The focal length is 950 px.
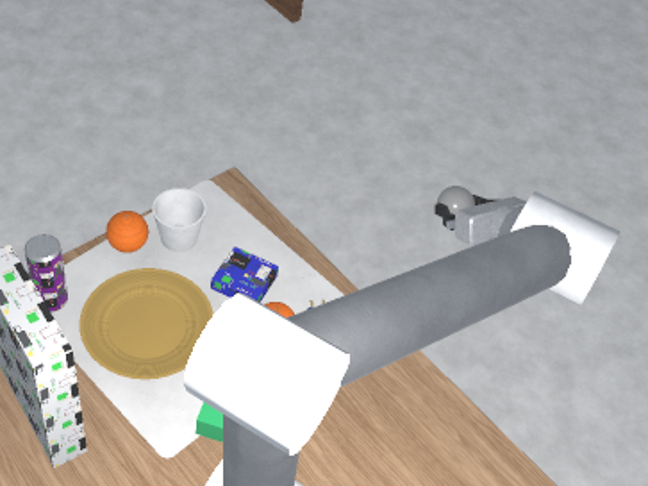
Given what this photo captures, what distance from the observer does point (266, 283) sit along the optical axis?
1.508 m

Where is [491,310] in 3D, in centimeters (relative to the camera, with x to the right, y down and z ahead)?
(19.2, 7.7, 110.7)

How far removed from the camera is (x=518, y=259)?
44.96 inches

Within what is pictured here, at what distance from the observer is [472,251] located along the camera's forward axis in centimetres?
112.7

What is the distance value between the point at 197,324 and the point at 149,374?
117 millimetres

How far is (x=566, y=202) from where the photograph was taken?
260.8cm

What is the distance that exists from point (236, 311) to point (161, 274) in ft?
2.161

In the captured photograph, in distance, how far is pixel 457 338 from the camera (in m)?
2.277

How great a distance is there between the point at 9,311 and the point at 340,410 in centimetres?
51.9

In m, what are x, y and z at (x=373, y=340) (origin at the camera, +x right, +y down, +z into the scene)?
(0.049, 0.097, 0.948)

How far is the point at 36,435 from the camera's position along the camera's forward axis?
1315 millimetres

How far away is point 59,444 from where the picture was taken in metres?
1.255

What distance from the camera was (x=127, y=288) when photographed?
148.9 centimetres

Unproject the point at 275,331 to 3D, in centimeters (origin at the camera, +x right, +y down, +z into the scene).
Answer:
(-4.4, 8.1, 86.7)

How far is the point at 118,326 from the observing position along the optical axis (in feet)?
4.754
